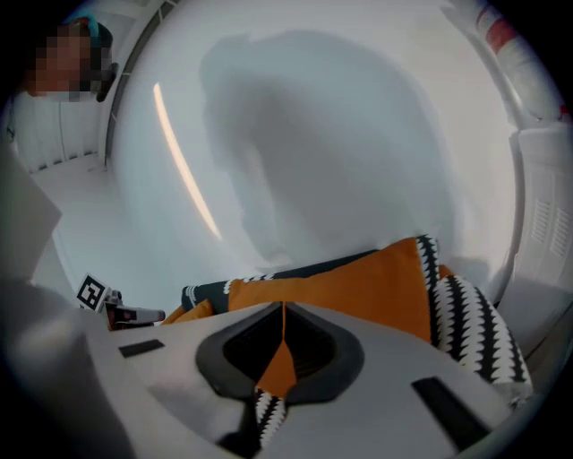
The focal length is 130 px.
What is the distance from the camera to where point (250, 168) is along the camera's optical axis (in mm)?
352

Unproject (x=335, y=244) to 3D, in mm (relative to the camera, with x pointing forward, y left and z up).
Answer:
(358, -133, -30)

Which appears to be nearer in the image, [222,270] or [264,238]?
[264,238]

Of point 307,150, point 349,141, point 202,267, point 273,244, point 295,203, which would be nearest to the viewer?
point 349,141

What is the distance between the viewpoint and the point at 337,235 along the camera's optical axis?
1.138 ft

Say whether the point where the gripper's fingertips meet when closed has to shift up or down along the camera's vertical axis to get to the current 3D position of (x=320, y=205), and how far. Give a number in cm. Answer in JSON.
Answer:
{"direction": "up", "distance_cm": 12.2}

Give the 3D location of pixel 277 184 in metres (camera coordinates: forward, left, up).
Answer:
(0.346, 0.023, 0.130)

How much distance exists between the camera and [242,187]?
38.8cm

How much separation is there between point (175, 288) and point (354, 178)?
167.1 centimetres

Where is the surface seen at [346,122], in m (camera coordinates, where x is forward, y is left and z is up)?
(0.233, -0.129, 0.242)

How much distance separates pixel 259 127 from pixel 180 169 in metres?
0.404

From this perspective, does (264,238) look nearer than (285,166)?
No

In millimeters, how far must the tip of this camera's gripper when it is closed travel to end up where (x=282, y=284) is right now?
191

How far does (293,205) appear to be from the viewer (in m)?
0.357

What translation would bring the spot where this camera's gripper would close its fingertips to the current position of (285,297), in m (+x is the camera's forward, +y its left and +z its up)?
(0.151, -0.004, -0.076)

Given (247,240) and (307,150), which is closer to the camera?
(307,150)

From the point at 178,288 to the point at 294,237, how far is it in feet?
4.475

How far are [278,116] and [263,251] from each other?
400mm

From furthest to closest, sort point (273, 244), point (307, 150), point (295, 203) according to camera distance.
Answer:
point (273, 244) → point (295, 203) → point (307, 150)

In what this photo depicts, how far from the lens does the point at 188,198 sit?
0.497 metres

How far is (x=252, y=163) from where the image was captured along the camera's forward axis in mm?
345

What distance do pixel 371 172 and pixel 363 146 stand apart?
0.060 meters

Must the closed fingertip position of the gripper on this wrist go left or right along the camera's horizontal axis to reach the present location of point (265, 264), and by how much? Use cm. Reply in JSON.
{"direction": "left", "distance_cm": 7.0}

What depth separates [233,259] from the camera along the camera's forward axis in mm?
540

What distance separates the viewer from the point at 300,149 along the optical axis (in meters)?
0.291

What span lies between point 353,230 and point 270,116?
359 mm

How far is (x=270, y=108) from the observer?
0.266m
